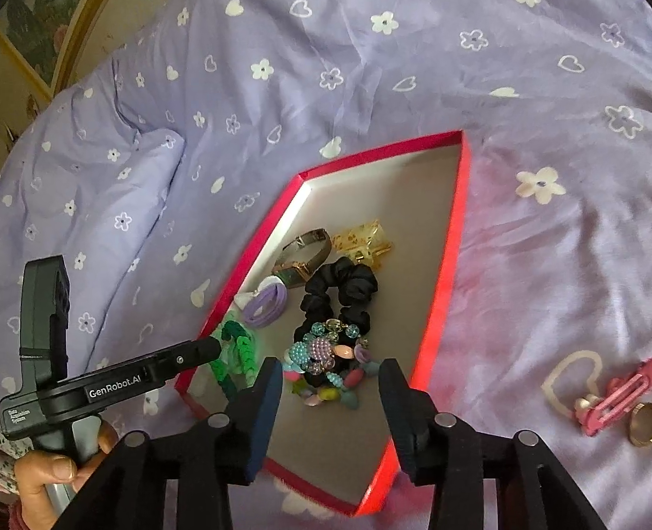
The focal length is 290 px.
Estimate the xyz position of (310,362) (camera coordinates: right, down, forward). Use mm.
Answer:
(-9, 59, 169)

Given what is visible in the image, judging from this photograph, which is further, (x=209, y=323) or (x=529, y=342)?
(x=209, y=323)

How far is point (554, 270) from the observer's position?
13.8 centimetres

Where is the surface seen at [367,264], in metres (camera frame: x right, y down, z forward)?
(0.031, -0.001, 0.216)

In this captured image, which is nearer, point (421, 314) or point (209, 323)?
point (421, 314)

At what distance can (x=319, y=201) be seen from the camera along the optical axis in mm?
331

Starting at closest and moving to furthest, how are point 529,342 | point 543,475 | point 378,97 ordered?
point 543,475, point 529,342, point 378,97

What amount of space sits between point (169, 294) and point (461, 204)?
15.64 inches

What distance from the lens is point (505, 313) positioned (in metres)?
0.14

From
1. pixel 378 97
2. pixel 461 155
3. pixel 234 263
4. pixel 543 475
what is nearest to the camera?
pixel 543 475

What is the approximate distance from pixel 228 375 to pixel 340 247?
0.13 metres

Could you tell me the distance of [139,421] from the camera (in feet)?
0.86

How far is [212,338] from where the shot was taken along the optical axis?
0.20 metres

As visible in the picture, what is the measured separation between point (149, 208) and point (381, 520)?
736mm

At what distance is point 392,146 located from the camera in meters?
0.27

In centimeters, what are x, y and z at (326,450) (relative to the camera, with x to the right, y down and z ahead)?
(0.0, 10.8, 14.6)

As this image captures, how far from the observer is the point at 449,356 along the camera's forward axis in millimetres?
146

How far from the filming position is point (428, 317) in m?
0.13

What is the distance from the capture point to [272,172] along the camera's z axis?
0.43 metres

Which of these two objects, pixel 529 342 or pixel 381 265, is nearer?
pixel 529 342

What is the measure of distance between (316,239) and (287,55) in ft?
1.27

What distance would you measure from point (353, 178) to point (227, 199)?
0.24 m

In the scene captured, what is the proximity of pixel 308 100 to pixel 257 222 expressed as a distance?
25.2 cm
